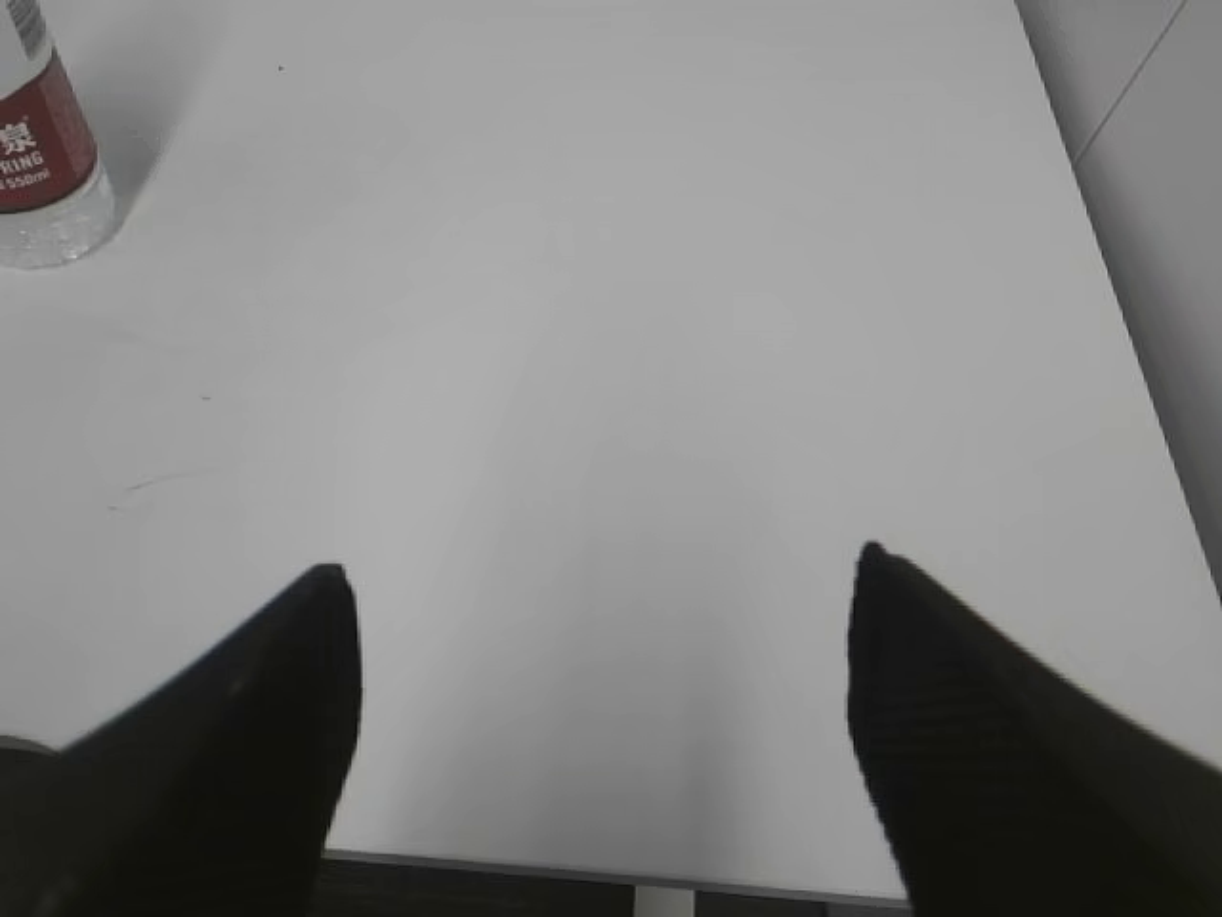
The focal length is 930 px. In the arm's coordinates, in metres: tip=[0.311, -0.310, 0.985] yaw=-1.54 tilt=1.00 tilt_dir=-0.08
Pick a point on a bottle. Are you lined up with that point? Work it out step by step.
Bottle: pixel (58, 199)
Going straight down, the gripper lands at: (487, 861)
Error right in the picture ≈ -0.193 m
Error up in the picture ≈ 0.253 m
Picture right, in the arm's axes = (cos(yaw), sin(yaw)) = (cos(-1.54), sin(-1.54)) = (0.031, -1.000)
Picture up, in the arm's axes = (-sin(yaw), cos(yaw)) = (1.000, 0.031)
Move = error right × picture right + error up × picture up = -0.193 × (0.031, -1.000) + 0.253 × (1.000, 0.031) = (0.247, 0.201) m
Goal = tip + move = (0.311, -0.310) + (0.247, 0.201) = (0.558, -0.109) m
Distance to move = √(0.247² + 0.201²) = 0.318 m
Lined up (within 0.02 m)? 0.318 ≥ 0.02, so no
